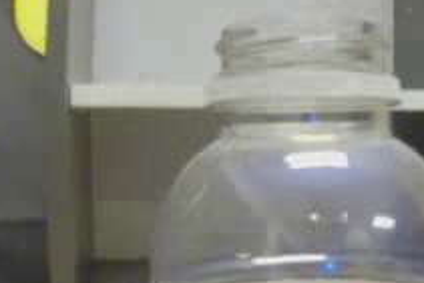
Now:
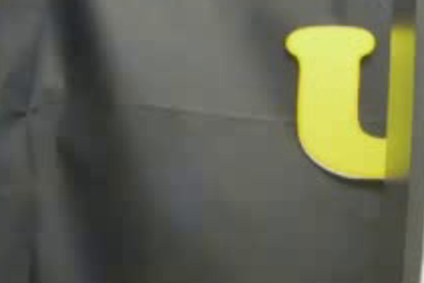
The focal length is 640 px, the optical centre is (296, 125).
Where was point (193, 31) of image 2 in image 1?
out of view
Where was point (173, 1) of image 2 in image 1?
out of view
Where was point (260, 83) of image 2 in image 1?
out of view
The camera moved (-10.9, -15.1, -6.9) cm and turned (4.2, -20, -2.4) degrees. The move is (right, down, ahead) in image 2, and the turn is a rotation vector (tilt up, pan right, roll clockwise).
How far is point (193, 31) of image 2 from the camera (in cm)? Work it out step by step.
Match in image 1: out of view, so can't triangulate
Depth ≈ 122.7 cm
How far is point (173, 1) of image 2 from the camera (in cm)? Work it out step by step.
Match in image 1: out of view, so can't triangulate
Depth ≈ 124.6 cm
